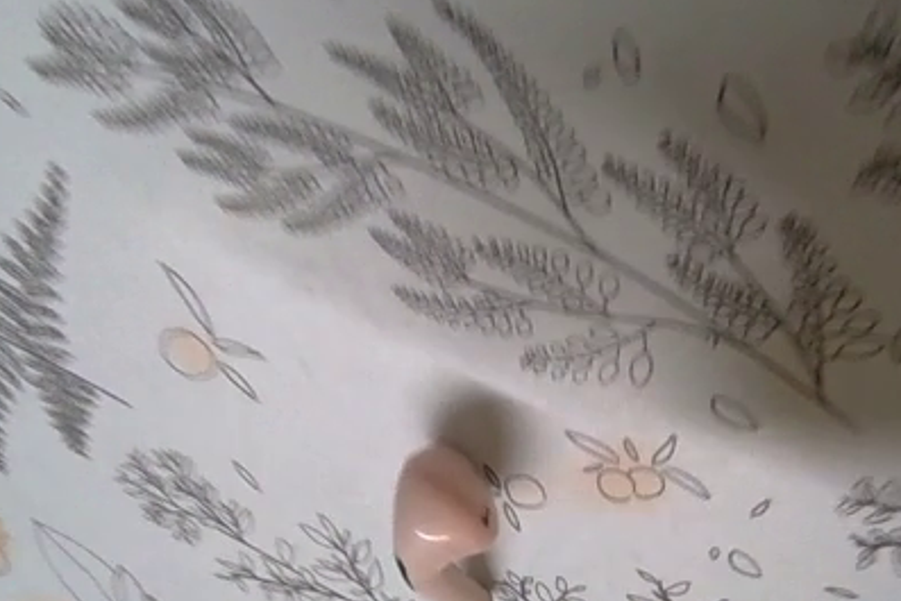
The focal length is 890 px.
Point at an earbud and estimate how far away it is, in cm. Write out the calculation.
Location: (443, 527)
Opposite edges: (393, 532), (495, 532)
Size in pixels = 495 - 393 = 102 px
True size ≈ 1.3 cm
Distance from the camera = focal length · true size / size in pixels = 890 · 1.3 / 102 = 11.3 cm
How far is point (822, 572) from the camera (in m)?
0.12
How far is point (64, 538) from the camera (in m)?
0.16
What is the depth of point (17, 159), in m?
0.12
